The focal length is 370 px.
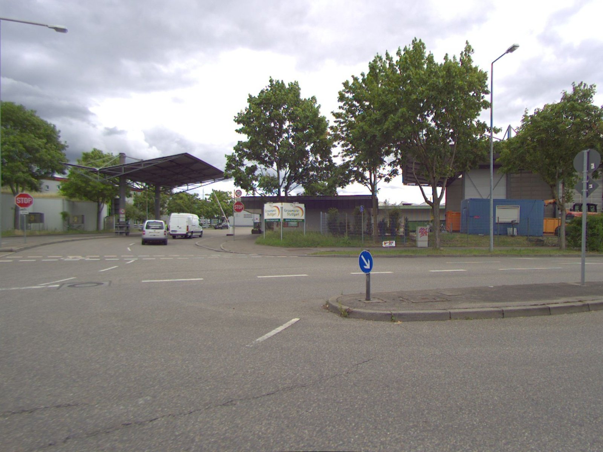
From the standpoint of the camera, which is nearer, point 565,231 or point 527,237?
point 565,231

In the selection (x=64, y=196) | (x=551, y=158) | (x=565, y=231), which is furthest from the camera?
(x=64, y=196)

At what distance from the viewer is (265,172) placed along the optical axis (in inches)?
1202

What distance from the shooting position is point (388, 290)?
24.2ft

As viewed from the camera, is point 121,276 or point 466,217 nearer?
point 121,276

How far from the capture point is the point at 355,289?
8.45 meters

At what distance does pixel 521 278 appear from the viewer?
412 inches

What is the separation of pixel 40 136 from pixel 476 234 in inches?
1666

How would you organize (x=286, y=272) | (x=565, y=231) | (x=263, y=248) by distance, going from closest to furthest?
(x=286, y=272) → (x=263, y=248) → (x=565, y=231)

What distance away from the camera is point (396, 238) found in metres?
27.9

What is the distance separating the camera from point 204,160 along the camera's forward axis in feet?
147

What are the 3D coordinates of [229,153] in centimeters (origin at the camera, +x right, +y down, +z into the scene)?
(-609, -597, 3204)

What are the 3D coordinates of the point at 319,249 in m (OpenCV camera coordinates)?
(0.99, 1.28, 20.47)

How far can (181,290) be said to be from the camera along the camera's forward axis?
26.3 feet

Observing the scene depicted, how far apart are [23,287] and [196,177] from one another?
48570 millimetres

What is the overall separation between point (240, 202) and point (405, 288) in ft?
84.2

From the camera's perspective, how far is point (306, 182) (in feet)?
101

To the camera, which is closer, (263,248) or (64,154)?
(263,248)

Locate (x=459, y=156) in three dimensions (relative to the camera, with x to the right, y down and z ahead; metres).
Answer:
(11.04, -4.69, 25.30)

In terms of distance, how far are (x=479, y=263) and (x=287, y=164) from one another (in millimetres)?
25168

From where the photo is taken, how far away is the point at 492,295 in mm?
7034

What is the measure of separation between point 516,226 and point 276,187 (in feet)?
67.2

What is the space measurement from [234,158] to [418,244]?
16867 mm
